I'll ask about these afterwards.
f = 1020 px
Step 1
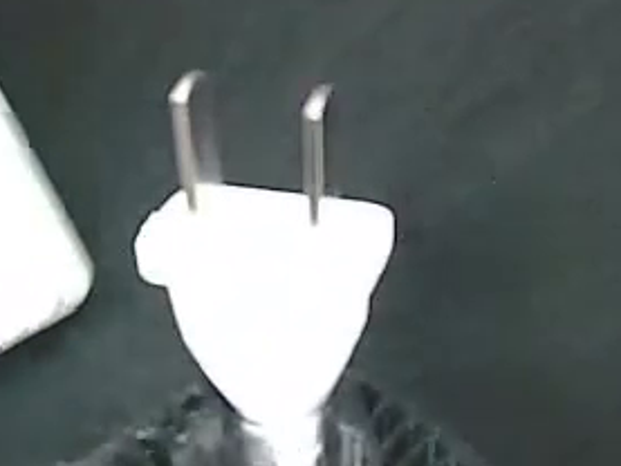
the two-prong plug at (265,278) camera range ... 11.1 cm
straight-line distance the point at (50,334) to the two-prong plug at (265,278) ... 6.4 cm
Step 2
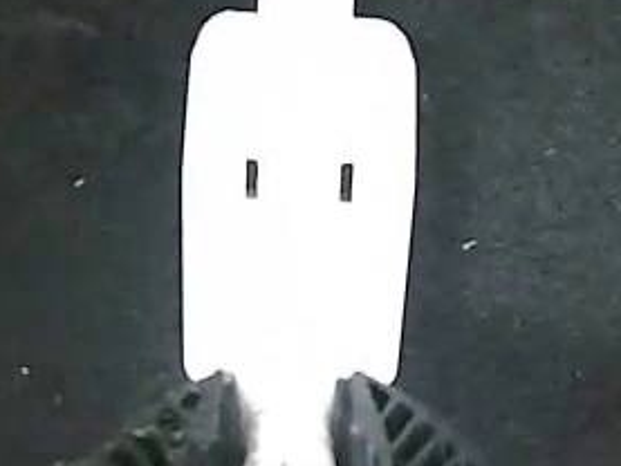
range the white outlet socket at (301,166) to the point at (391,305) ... 2.3 cm
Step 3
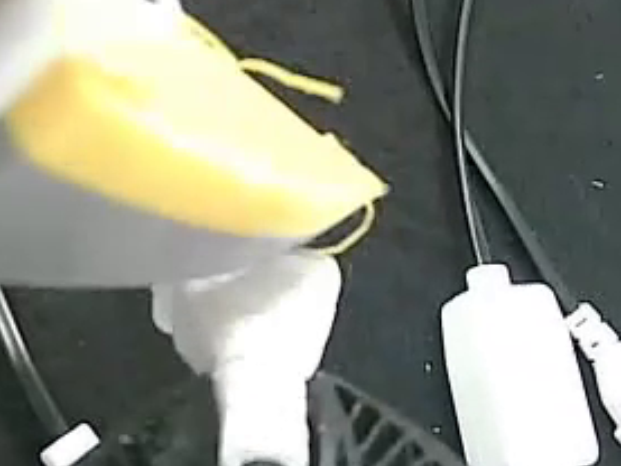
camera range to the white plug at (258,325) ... 13.1 cm
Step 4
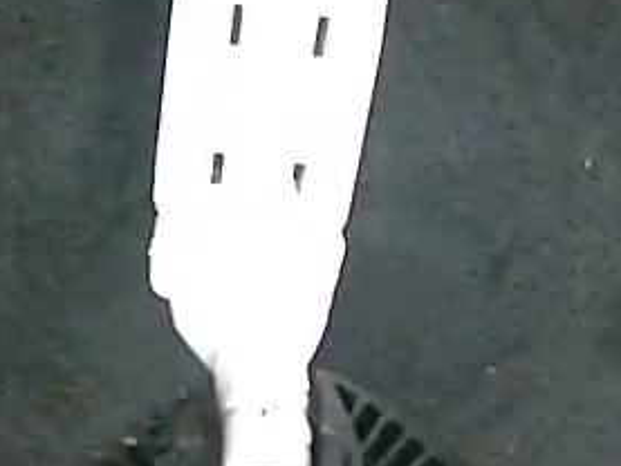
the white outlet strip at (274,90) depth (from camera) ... 14.3 cm
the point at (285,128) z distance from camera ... 14.3 cm
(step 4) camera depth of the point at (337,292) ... 18.2 cm
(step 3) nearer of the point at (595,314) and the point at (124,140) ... The point at (124,140)
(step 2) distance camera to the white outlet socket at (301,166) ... 13.5 cm
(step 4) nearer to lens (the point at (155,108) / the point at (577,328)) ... The point at (155,108)
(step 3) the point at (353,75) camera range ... 28.5 cm
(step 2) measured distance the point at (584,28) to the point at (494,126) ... 1.6 cm
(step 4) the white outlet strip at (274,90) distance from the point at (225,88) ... 0.7 cm
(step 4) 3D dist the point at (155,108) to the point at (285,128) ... 3.0 cm
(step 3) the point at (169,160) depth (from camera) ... 9.0 cm
